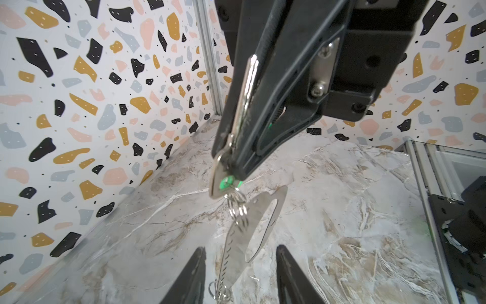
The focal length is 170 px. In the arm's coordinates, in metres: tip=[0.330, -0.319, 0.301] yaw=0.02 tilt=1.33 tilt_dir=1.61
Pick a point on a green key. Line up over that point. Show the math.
Green key: pixel (225, 183)
Where the gripper would land: below the picture
Offset right in the picture: about 0.000 m
Offset up in the picture: about 0.009 m
Picture right, in the arm's axes = (cos(yaw), sin(yaw)) = (cos(0.02), sin(0.02)) = (1.000, 0.020)
Picture up, in the arm's axes = (-sin(yaw), cos(yaw)) = (-0.020, 1.000)
Move = offset right * picture right + offset up * picture up = 0.000 * (1.000, 0.020) + 0.009 * (-0.020, 1.000) = (0.000, 0.009) m
New position = tip + move = (0.330, -0.319) + (0.000, 0.009) = (0.330, -0.310) m
Distance to move = sqrt(0.000^2 + 0.009^2) = 0.009 m
Already lined up (within 0.02 m)? 0.009 < 0.02, so yes
